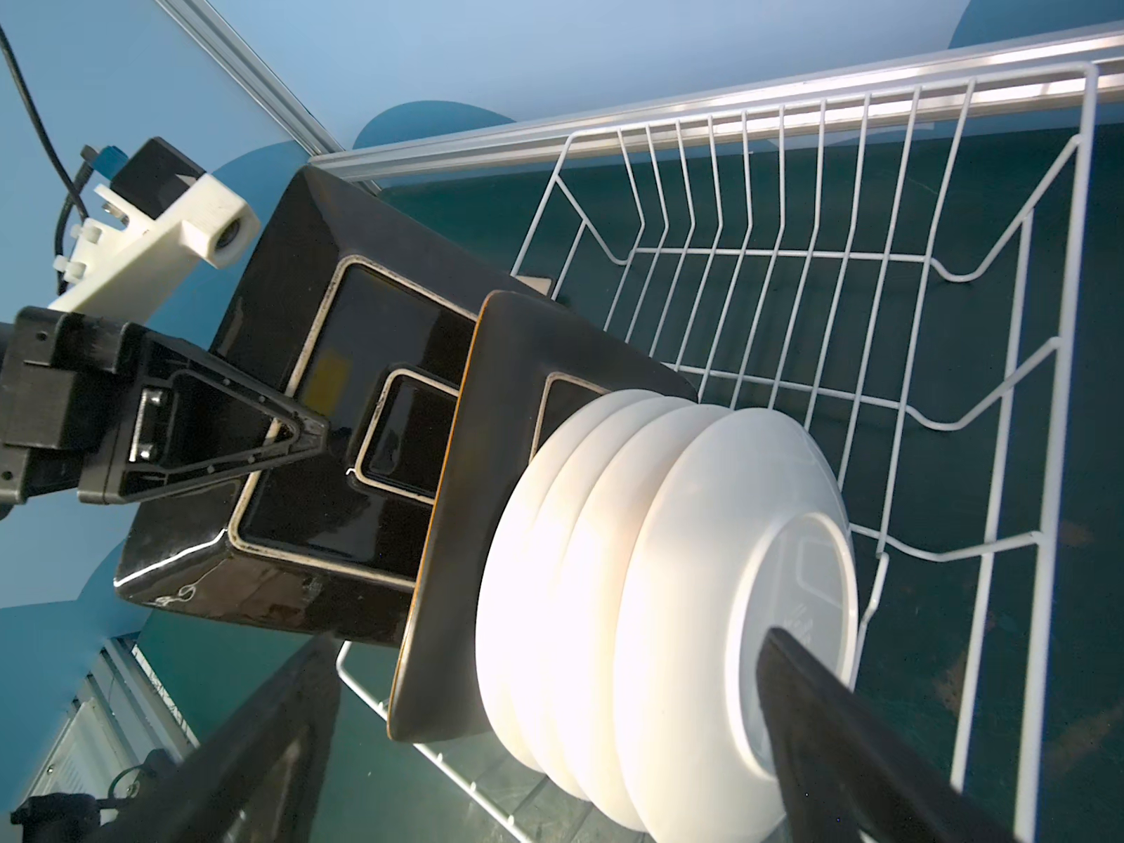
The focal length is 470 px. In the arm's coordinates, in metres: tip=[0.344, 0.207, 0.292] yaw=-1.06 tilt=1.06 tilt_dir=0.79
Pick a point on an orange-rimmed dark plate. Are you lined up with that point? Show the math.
Orange-rimmed dark plate: pixel (515, 408)
Spot straight below the gripper: (666, 677)
Offset right in the picture ~ -0.050 m
Offset up in the picture ~ 0.105 m
Picture right, in the arm's axes = (cos(yaw), sin(yaw)) = (cos(-1.06), sin(-1.06)) = (0.489, -0.872)
Picture up, in the arm's axes = (-sin(yaw), cos(yaw)) = (0.872, 0.489)
Move = offset right * picture right + offset up * picture up = -0.050 * (0.489, -0.872) + 0.105 * (0.872, 0.489) = (0.067, 0.095) m
Goal = tip + move = (0.344, 0.207) + (0.067, 0.095) = (0.411, 0.302) m
Length of the move = sqrt(0.067**2 + 0.095**2) = 0.116 m
Lined up (within 0.02 m)? 0.116 >= 0.02, so no
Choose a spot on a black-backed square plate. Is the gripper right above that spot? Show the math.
Black-backed square plate: pixel (296, 307)
Spot straight below the gripper: (666, 677)
Offset right in the picture ~ -0.139 m
Offset up in the picture ~ 0.147 m
Picture right, in the arm's axes = (cos(yaw), sin(yaw)) = (cos(-1.06), sin(-1.06)) = (0.489, -0.872)
Picture up, in the arm's axes = (-sin(yaw), cos(yaw)) = (0.872, 0.489)
Move = offset right * picture right + offset up * picture up = -0.139 * (0.489, -0.872) + 0.147 * (0.872, 0.489) = (0.060, 0.193) m
Goal = tip + move = (0.344, 0.207) + (0.060, 0.193) = (0.404, 0.400) m
Length of the move = sqrt(0.060**2 + 0.193**2) = 0.202 m
Lined up (within 0.02 m)? 0.202 >= 0.02, so no
